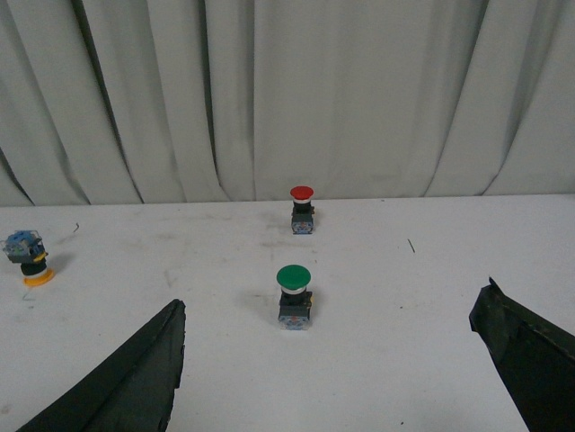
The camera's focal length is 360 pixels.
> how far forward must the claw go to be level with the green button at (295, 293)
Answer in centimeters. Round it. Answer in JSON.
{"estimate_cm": 22}
